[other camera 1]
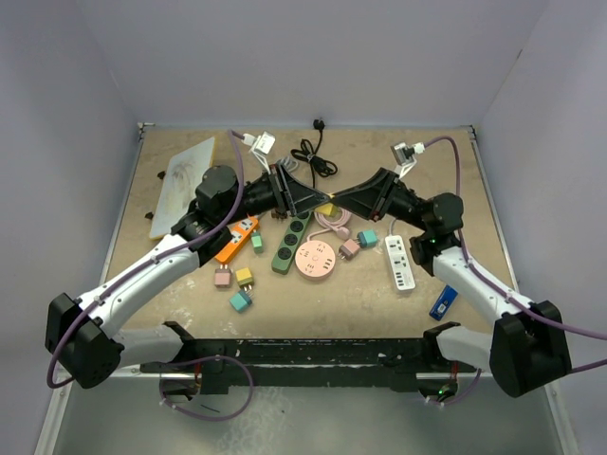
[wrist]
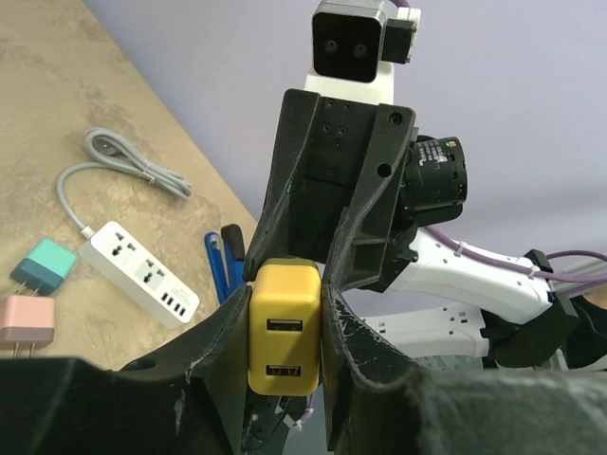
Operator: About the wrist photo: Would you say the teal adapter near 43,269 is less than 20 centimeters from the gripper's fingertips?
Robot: Nope
